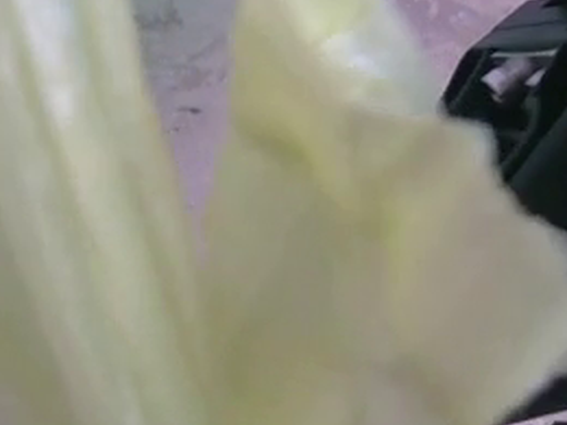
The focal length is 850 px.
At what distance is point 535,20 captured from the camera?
4.88 inches

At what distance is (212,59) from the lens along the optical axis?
511 millimetres

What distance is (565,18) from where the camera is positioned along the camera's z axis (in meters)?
0.112

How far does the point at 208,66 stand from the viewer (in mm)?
507
